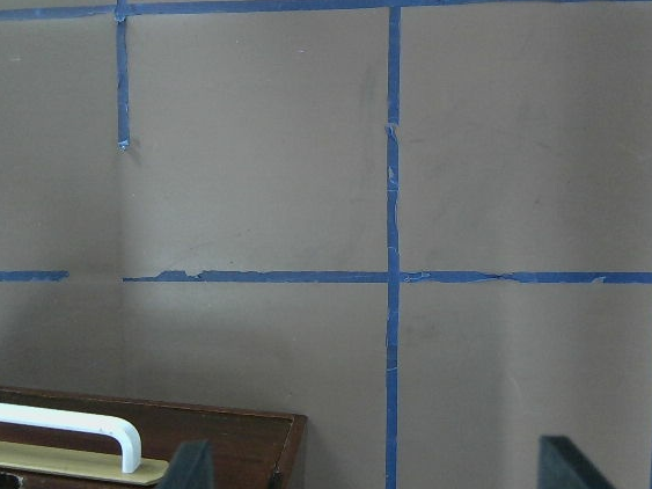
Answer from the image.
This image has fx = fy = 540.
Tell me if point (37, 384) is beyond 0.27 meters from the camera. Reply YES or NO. YES
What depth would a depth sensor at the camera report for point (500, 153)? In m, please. Approximately 0.468 meters.
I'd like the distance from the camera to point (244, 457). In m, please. 0.401 meters or so.
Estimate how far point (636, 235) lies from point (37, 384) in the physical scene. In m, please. It comes to 0.565 meters.
